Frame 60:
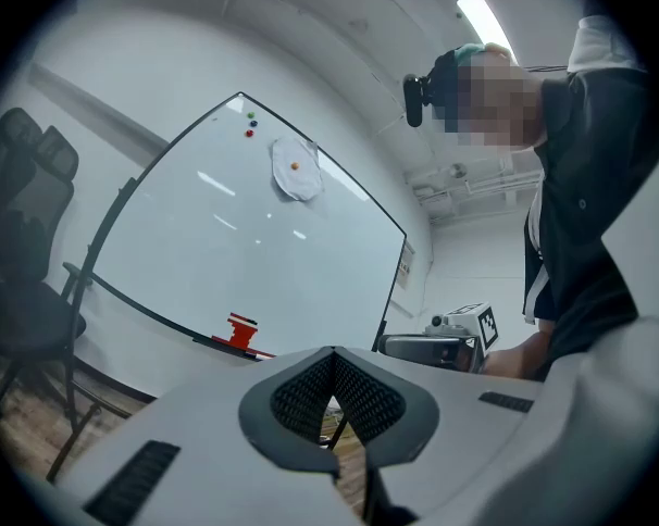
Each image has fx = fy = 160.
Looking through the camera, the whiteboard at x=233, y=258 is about 19.8 inches away.
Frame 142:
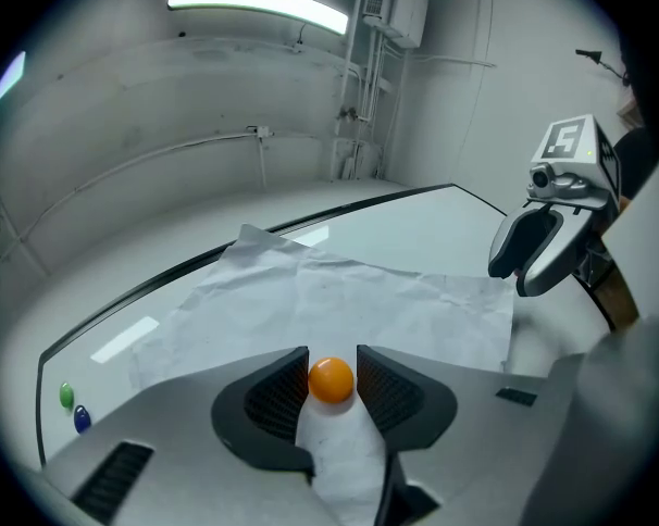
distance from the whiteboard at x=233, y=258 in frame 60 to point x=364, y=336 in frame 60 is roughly 28.0 inches
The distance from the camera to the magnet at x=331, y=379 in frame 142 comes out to 3.8 inches.
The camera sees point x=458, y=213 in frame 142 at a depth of 13.6 inches.
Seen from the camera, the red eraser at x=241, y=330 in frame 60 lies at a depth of 19.8 inches.
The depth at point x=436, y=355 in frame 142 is 4.6 inches.
